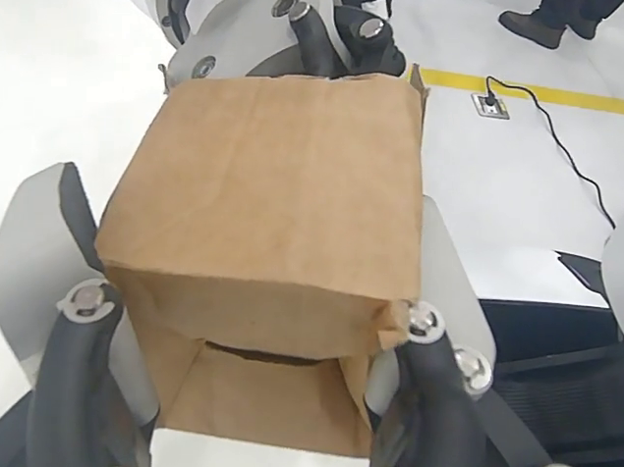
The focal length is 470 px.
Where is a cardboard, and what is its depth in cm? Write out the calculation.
Pixel: (258, 244)
Edge pixels: (100, 258), (420, 267)
Apparent span = √((420 − 100)² + (267 − 258)²) = 320 px
Actual span ≈ 6.7 cm
Distance = focal length × actual span ÷ apparent span = 470 × 6.7 ÷ 320 = 9.8 cm
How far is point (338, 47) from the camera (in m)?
0.155
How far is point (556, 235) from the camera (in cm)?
136.9
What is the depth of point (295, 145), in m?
0.117
